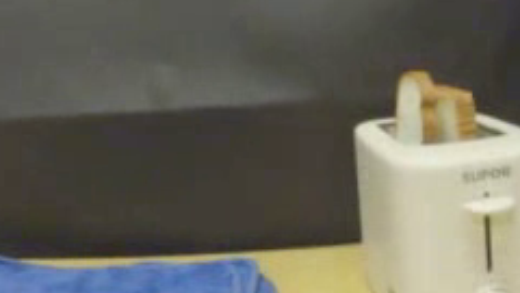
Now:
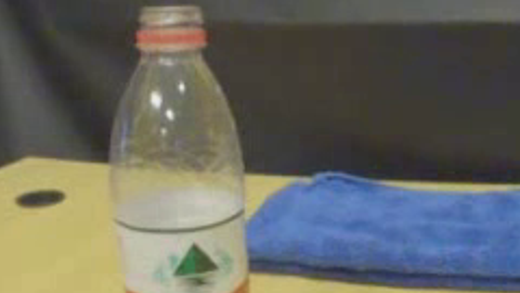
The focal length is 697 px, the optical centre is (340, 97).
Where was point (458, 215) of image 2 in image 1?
[74, 290]
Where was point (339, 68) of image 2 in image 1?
out of view
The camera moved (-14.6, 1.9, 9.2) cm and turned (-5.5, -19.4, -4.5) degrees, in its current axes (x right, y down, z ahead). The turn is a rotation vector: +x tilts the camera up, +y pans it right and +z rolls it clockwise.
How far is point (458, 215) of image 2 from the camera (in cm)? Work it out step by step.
In image 1: (74, 290)
Lens distortion: too large to triangulate
Depth: about 57.5 cm
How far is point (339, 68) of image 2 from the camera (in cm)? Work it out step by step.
In image 1: out of view, so can't triangulate
Depth: about 74.8 cm
